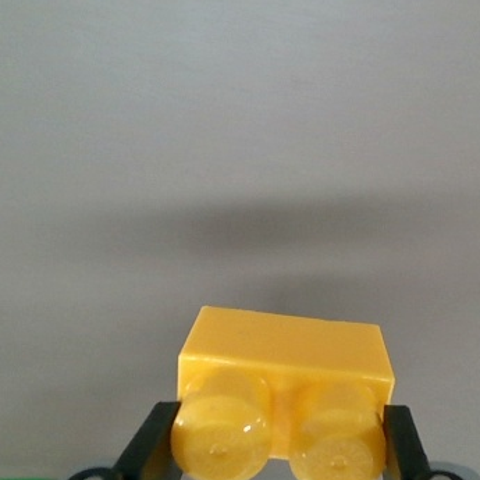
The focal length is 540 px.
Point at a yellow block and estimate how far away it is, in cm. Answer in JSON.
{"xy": [281, 387], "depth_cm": 15.1}
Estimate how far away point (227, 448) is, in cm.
13.7
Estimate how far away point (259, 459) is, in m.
0.139
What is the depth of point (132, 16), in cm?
29.2
